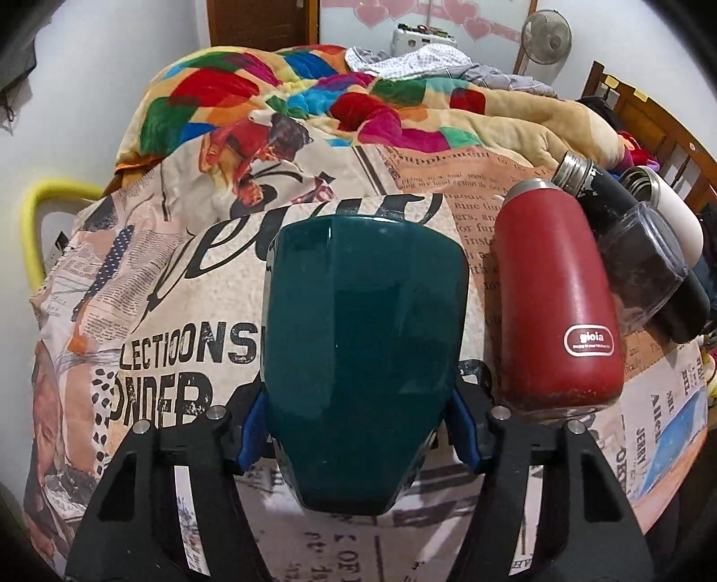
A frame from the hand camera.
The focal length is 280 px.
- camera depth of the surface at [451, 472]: 101 mm
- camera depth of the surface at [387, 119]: 379 mm
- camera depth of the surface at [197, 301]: 141 mm
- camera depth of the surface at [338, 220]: 70 mm
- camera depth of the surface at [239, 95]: 360 mm
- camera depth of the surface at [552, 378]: 74 mm
